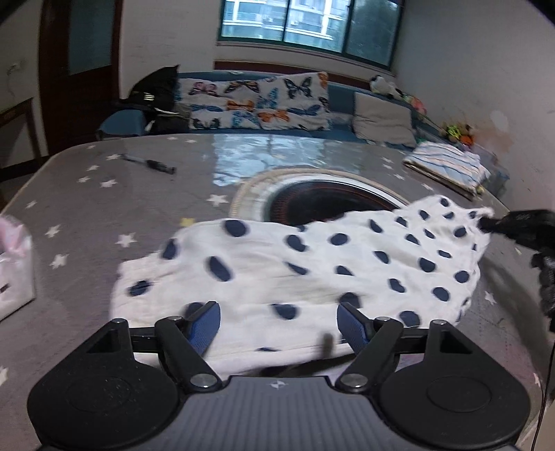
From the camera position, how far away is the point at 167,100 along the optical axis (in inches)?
52.50

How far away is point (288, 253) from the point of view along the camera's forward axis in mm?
218

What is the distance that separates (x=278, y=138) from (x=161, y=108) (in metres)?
1.144

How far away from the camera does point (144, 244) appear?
250 millimetres

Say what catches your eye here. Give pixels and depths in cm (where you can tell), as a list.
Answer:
- round burner (312,197): 37.4 cm
- pink-white bag (13,263)
- table (103,194): 31.0 cm
- polka-dot garment (312,263): 22.4 cm

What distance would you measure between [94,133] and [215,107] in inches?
48.52

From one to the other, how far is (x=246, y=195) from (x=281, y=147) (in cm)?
21.2

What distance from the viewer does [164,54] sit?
4.732 feet

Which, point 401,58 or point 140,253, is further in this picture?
point 401,58

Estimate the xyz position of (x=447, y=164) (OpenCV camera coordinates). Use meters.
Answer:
(0.419, -0.197, 0.525)

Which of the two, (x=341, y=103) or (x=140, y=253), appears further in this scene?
(x=341, y=103)

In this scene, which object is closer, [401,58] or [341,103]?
[341,103]

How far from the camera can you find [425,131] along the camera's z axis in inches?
75.19

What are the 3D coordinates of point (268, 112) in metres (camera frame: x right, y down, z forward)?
(-0.078, -0.922, 1.662)

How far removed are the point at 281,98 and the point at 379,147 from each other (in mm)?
1329

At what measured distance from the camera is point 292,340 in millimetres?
151

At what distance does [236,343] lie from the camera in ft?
0.468

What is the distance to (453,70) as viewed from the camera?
5.142 ft
